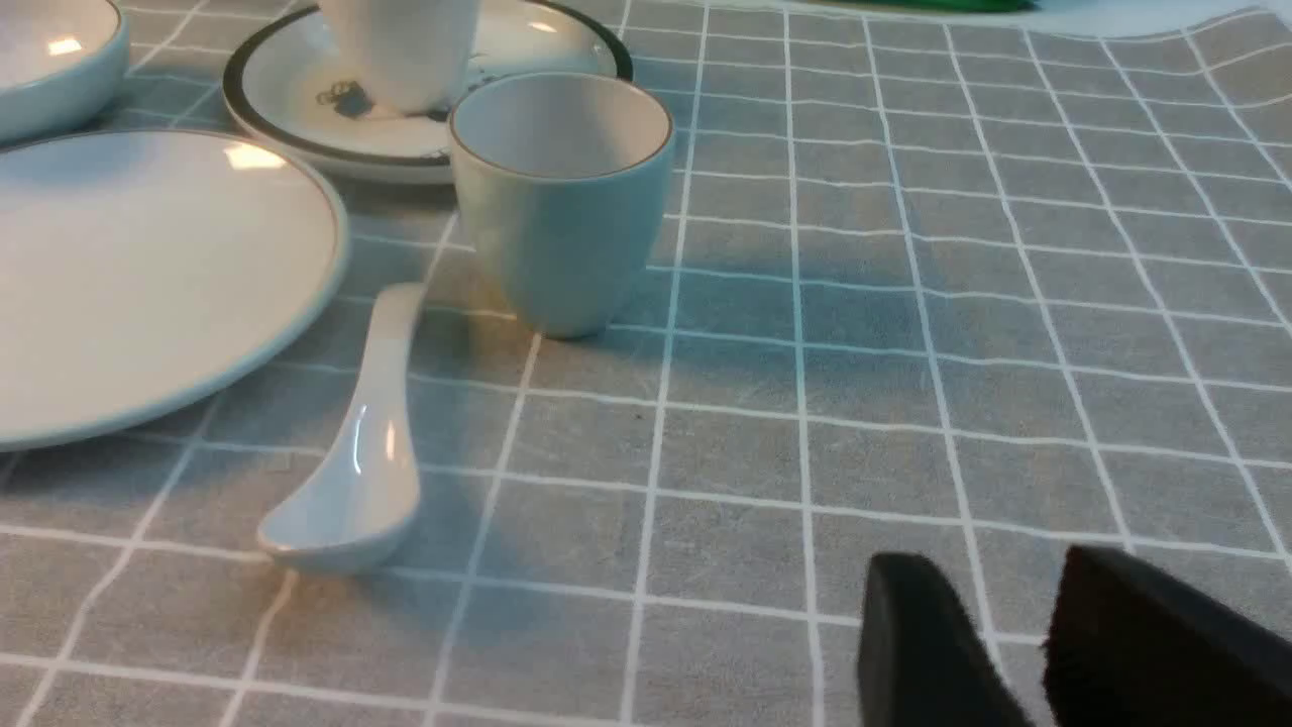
> Tell me the coordinates of the cup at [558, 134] in the camera's frame of reference, where the axes are x right, y down, z forward, in centimetres.
(-3.9, -9.0, 33.5)
